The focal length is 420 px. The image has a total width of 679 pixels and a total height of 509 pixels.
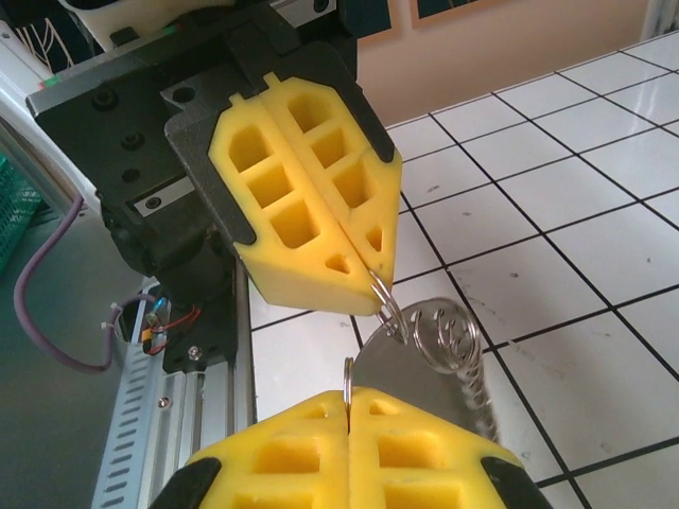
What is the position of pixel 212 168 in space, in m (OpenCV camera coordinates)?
(-0.031, -0.023, 0.104)

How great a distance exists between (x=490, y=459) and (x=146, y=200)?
13.5 centimetres

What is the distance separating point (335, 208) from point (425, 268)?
31.5cm

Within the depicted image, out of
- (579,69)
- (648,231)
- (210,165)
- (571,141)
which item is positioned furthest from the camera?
(579,69)

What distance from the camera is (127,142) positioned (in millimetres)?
122

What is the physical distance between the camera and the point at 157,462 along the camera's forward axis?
33.1 cm

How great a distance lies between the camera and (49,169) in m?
0.640

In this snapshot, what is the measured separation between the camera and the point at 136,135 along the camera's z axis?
0.399 feet

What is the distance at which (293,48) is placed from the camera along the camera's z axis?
11.5 cm

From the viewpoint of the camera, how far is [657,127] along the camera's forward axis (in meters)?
0.476

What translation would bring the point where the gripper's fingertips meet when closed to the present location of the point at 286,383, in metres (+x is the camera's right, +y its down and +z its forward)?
(-0.046, 0.071, 0.262)

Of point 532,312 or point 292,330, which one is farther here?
point 292,330

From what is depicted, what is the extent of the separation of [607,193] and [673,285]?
125 millimetres

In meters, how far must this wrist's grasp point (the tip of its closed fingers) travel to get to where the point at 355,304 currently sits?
0.029

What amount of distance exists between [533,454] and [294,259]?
251mm

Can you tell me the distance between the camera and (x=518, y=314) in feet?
1.141

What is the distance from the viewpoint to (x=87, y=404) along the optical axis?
1.285 feet

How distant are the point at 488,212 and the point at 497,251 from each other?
0.196 feet

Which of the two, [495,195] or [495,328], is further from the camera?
[495,195]

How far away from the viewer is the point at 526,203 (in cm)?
44.0

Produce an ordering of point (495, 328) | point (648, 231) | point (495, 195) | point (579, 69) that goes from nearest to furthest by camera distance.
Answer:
point (495, 328) < point (648, 231) < point (495, 195) < point (579, 69)

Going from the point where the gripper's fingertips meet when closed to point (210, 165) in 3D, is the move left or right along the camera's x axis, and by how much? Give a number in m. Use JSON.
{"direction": "left", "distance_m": 0.034}

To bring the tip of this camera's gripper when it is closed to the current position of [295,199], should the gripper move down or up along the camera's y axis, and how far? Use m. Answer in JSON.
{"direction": "up", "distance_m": 0.049}

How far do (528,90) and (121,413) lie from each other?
0.653 metres

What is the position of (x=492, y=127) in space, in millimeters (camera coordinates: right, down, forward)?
(206, -176, 560)

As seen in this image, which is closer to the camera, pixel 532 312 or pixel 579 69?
pixel 532 312

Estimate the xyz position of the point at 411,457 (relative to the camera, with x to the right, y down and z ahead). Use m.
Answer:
(0.012, 0.034, 0.072)
